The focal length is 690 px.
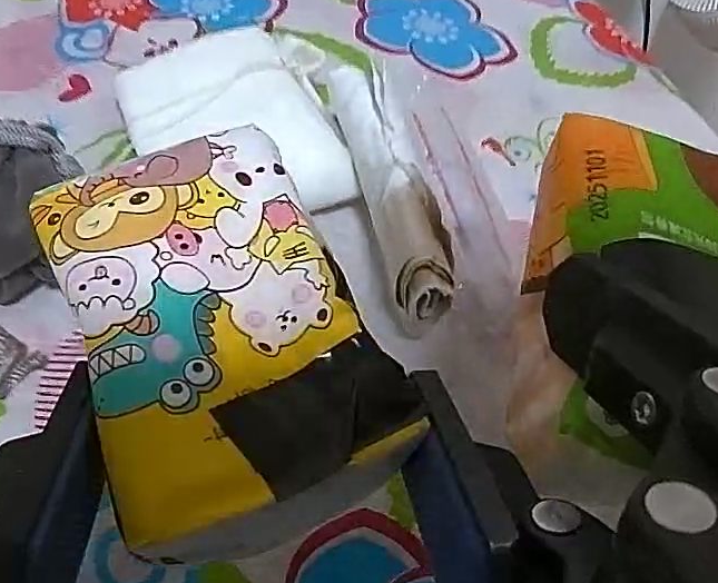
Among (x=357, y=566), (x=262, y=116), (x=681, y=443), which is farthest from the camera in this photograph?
(x=262, y=116)

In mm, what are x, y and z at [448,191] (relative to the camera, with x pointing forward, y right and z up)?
(247, 33, 36)

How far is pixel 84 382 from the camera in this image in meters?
0.104

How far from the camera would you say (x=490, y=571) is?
0.072 m

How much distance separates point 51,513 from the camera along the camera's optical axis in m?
0.076

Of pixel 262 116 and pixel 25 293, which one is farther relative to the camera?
pixel 262 116

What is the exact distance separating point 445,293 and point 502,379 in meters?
0.039

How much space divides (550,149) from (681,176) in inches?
1.09

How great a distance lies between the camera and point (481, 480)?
8.7 cm

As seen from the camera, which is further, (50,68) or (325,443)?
(50,68)

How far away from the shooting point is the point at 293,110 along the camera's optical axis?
231 mm

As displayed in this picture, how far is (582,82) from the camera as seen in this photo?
1.022ft

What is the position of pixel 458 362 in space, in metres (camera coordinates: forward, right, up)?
(0.208, 0.030, -0.022)

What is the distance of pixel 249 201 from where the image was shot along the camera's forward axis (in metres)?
0.124

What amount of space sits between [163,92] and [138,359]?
164 mm

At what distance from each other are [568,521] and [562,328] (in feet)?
0.149

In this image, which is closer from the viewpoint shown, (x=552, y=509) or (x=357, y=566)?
(x=552, y=509)

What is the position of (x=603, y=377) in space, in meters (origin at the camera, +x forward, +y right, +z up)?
(0.099, 0.037, -0.014)

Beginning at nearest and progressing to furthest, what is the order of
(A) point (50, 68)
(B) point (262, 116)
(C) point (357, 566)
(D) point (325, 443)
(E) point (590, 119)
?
(D) point (325, 443), (E) point (590, 119), (C) point (357, 566), (B) point (262, 116), (A) point (50, 68)

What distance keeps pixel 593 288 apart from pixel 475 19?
26.9 cm

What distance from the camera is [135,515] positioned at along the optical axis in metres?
0.091

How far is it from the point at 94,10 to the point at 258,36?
11.2cm

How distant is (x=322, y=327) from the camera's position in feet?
0.369
